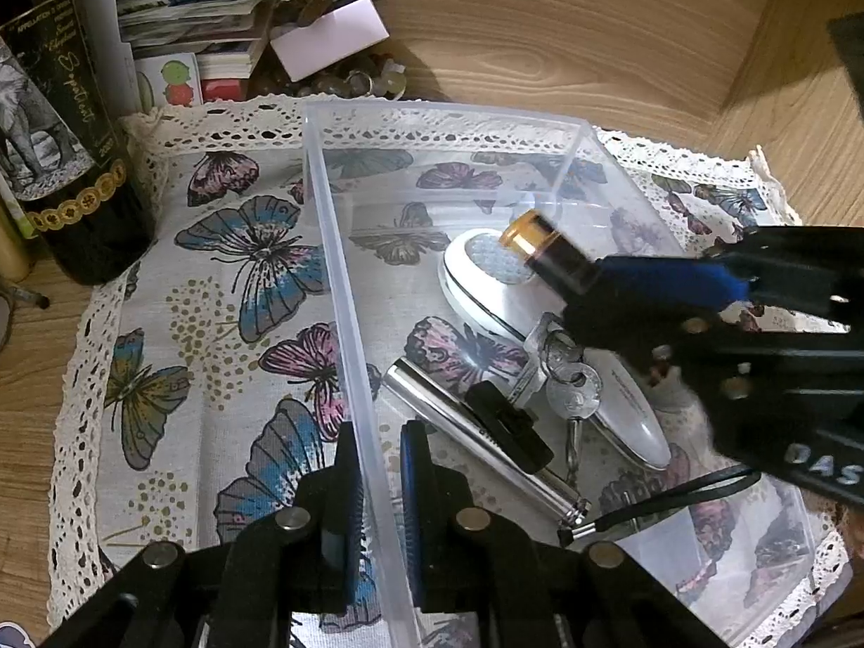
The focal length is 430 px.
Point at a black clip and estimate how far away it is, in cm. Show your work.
Position in the image: (507, 424)
Opposite edges: (493, 441), (525, 410)
Size in the image = sqrt((525 - 493)^2 + (441 - 410)^2) = 45 px
Real size ≈ 1.8 cm
Distance from the camera = focal length * real size / size in the image = 430 * 1.8 / 45 = 17.2 cm
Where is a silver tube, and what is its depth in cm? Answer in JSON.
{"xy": [454, 421], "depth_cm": 17.0}
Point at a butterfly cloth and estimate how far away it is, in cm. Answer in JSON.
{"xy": [215, 294], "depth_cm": 20.7}
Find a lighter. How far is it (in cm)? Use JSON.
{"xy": [545, 249], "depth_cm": 13.9}
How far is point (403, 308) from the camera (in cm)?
21.3
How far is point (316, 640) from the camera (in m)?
0.124
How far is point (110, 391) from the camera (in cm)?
17.5
